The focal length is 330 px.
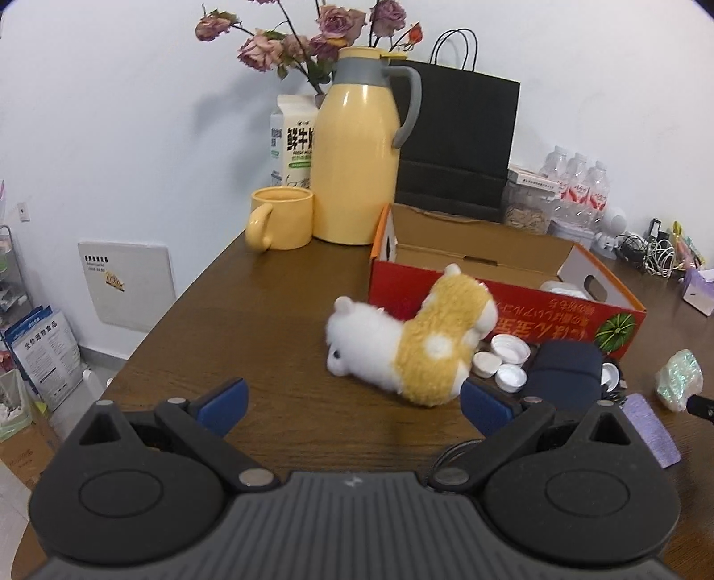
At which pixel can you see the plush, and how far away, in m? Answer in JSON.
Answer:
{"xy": [415, 344], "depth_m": 0.232}

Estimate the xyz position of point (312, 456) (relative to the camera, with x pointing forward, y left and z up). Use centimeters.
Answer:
(20.6, 2.9, -10.6)

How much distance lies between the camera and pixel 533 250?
48.8 cm

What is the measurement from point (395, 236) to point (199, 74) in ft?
2.04

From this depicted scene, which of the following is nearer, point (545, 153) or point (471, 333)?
point (471, 333)

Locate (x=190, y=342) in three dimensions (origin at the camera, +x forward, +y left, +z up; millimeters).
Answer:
(291, 159, -42)

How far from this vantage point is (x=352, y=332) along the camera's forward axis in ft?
0.82

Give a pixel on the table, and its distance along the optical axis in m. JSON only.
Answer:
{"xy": [268, 312], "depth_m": 0.347}

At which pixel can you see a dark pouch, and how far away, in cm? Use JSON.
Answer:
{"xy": [567, 370], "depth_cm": 24.3}

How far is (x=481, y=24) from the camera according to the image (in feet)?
1.65

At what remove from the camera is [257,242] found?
16.99 inches

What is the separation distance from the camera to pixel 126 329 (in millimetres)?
1012

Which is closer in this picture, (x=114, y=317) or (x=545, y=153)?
(x=545, y=153)

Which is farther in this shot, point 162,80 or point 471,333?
point 162,80

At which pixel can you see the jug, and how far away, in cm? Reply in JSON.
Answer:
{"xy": [357, 147], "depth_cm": 44.6}

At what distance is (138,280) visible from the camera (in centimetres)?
89.2

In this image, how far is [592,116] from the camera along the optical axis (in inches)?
22.27

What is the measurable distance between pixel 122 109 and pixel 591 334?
1104mm

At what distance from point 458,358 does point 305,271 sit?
26.3cm

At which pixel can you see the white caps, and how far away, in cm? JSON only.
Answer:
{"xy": [511, 380], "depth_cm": 26.8}

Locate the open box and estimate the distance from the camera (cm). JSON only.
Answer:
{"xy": [500, 290], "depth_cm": 29.1}

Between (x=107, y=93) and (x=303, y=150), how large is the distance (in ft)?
2.25

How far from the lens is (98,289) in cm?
92.3
